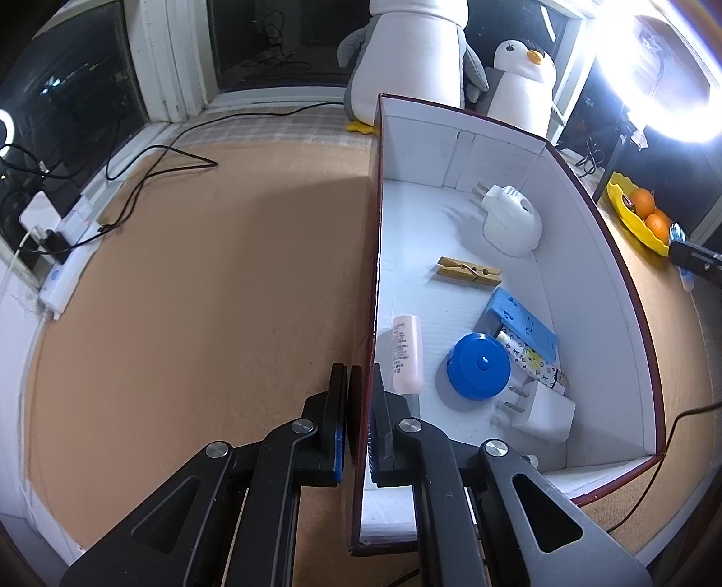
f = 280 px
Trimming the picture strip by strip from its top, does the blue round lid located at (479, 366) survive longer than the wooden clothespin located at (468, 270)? yes
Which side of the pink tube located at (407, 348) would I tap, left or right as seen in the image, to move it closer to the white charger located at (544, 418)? left
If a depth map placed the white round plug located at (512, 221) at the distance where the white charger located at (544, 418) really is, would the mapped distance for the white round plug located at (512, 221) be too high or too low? too low
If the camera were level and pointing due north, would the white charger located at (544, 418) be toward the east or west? east
